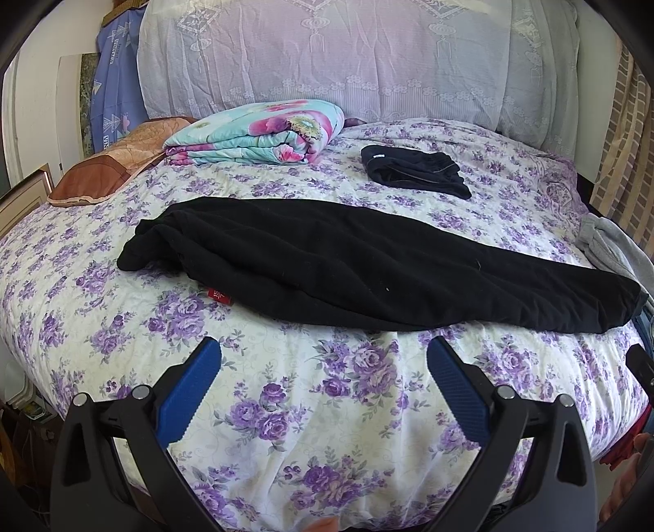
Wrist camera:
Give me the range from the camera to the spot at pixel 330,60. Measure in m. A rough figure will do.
0.66 meters.

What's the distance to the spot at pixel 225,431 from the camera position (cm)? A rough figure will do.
13 centimeters.

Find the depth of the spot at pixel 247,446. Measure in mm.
127 millimeters.

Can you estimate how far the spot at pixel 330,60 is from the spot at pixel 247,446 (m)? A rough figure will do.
1.00 meters.

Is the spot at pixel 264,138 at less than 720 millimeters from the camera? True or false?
True.

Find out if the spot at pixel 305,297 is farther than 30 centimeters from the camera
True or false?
False.

